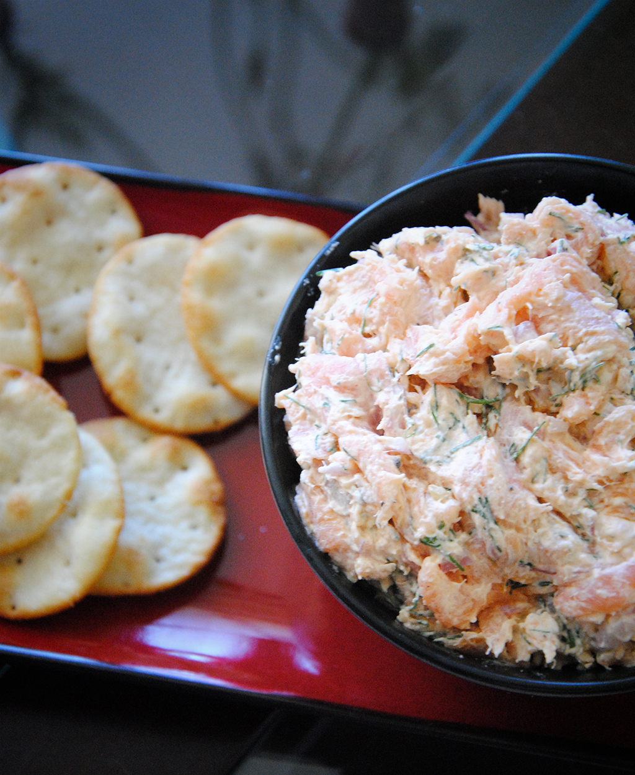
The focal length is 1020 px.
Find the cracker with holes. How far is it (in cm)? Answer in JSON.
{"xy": [154, 341], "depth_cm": 27.8}
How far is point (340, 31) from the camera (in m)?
0.315
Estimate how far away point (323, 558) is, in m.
0.216
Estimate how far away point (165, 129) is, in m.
0.306
